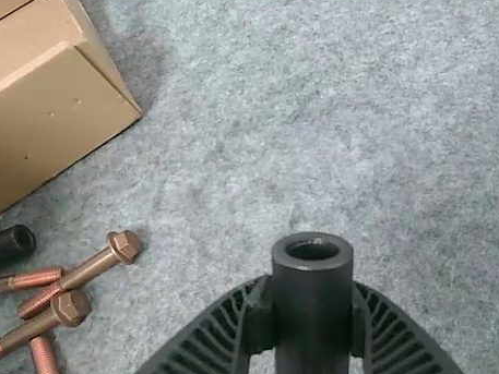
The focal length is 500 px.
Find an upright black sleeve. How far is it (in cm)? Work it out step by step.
Pixel: (311, 333)
Opposite edges: (274, 315), (351, 315)
Size in the image = 351 - 274 = 77 px
Physical size ≈ 1.9 cm
Depth = focal length × physical size / size in the image = 500 × 1.9 / 77 = 12.3 cm
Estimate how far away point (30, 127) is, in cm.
27.8
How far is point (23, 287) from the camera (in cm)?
27.5
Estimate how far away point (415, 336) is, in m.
0.106
